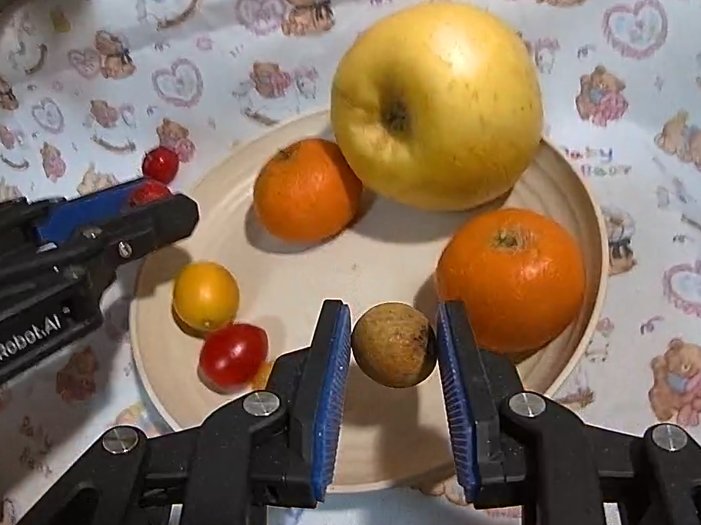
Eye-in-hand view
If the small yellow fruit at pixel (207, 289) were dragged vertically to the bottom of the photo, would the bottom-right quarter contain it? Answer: No.
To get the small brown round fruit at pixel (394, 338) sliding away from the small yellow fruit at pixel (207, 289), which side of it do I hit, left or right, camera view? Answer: Left.
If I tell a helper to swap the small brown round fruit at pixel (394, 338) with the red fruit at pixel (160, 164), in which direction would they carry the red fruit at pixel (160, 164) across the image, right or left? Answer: Right.
